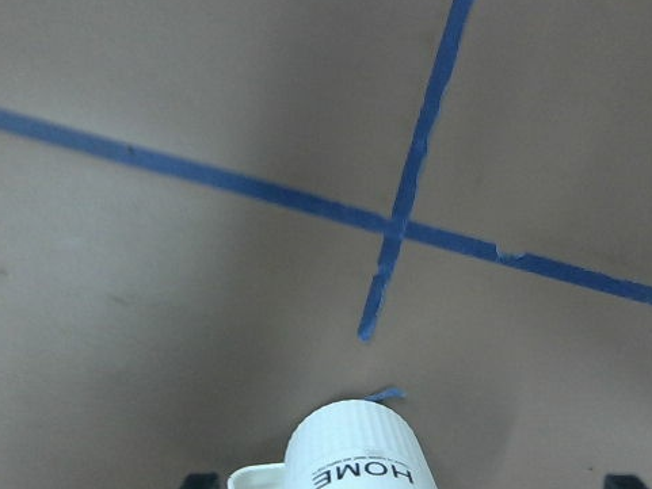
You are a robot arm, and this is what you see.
The spot at pixel [560, 366] appears at a camera distance of 34.5 centimeters.
Taking depth into account, the spot at pixel [568, 202] and the spot at pixel [572, 16] are 9.2 centimeters apart.
Straight-line distance, the spot at pixel [372, 207] to the spot at pixel [560, 366]: 14.0 centimeters.
